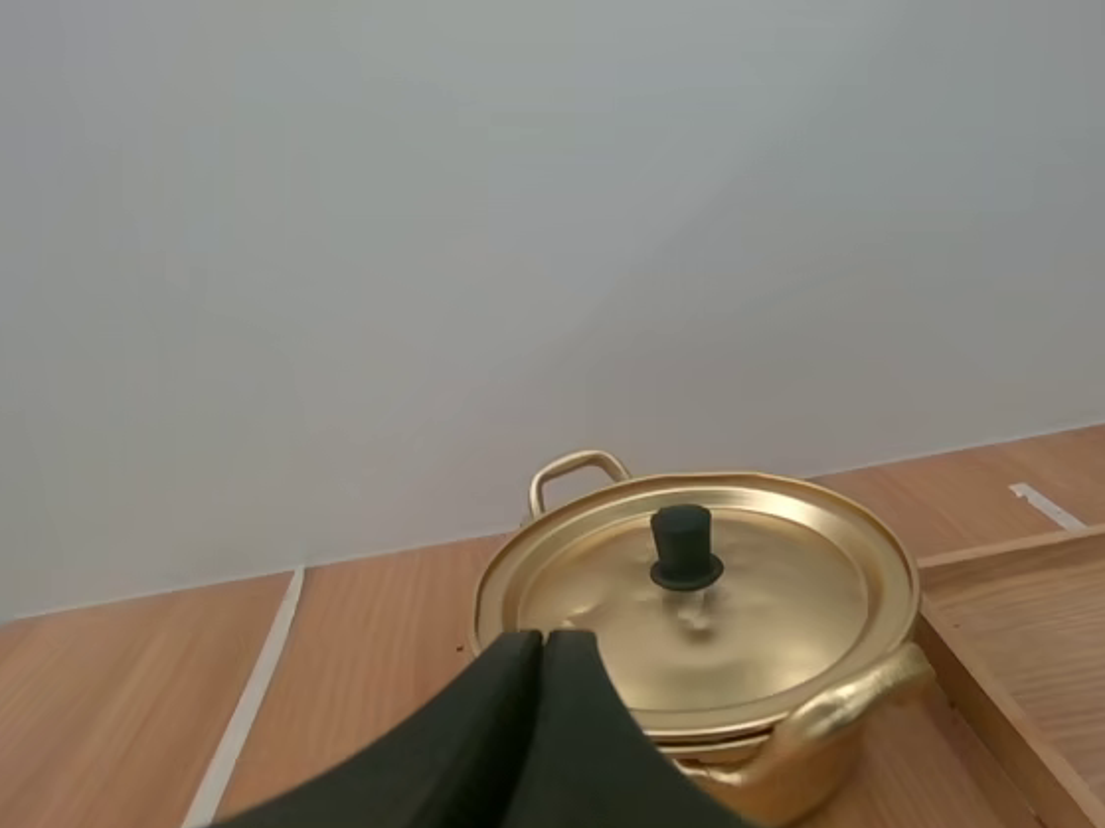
how wide the small black knob is? Tell me briefly. Answer: The span of the small black knob from edge to edge is 2.0 cm.
Figure out the length of the small black knob. Tell me briefly. Answer: The maximum extent of the small black knob is roughly 3.2 cm.
Report the depth value at the lid. Tell me briefly. Answer: The lid sits 29.1 cm from the camera.
